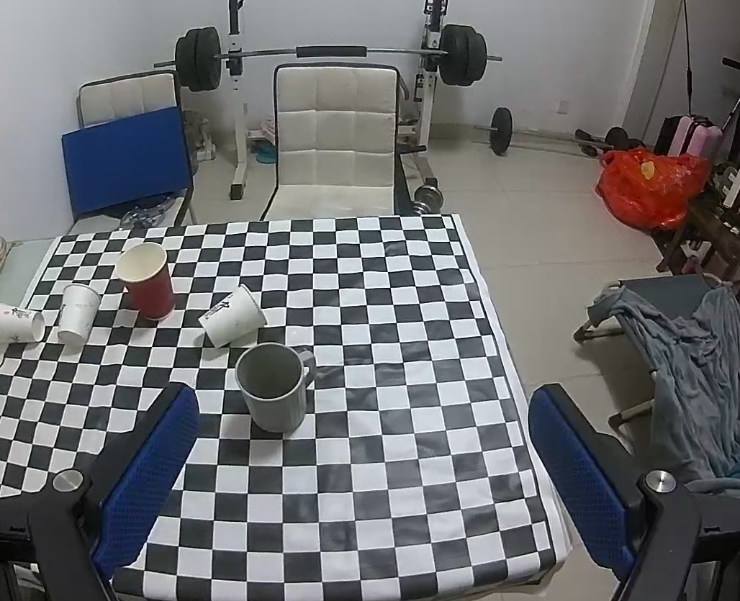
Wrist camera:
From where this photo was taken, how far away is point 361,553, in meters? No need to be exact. About 0.46 m.
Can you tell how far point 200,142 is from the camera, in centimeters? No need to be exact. Around 230 cm.
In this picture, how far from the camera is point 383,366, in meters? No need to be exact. Around 0.65 m.
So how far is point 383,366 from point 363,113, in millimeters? Straight line: 943 mm.
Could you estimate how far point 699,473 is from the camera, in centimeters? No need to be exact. It's 93 cm away.
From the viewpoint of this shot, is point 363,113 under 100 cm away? No
